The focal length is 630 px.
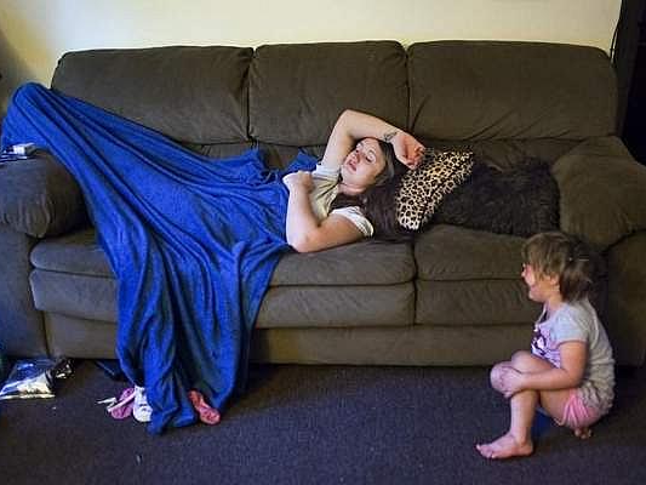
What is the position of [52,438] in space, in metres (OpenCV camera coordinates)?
(-0.75, 0.54, 1.77)

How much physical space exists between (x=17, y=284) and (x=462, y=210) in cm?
141

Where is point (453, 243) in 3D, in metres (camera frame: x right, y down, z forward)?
(0.39, 0.00, 1.87)

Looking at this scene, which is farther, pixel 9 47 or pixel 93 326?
pixel 9 47

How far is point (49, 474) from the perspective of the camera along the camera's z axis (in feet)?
5.36

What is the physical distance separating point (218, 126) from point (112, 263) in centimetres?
74

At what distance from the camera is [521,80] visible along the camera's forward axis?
7.53ft

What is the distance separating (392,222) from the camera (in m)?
1.98

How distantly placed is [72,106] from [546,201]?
1.70 meters

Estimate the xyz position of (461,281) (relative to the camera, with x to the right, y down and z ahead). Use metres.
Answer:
(0.40, 0.11, 1.84)

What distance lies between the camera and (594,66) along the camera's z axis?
2.33 m

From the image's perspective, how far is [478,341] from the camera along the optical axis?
1.92 metres

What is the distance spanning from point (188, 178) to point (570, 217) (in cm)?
126

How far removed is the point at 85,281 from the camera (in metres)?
1.90

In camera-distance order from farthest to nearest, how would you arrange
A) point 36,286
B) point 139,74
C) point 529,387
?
point 139,74, point 36,286, point 529,387

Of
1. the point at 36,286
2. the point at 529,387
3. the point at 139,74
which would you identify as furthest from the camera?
the point at 139,74

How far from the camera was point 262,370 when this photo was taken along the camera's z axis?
6.69 ft

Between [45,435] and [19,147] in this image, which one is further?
[19,147]

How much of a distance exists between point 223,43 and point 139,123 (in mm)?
543

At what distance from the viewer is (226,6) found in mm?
2592

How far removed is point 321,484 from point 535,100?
153cm

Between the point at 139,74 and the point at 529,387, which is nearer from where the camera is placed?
the point at 529,387

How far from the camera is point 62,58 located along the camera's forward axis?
2539 mm
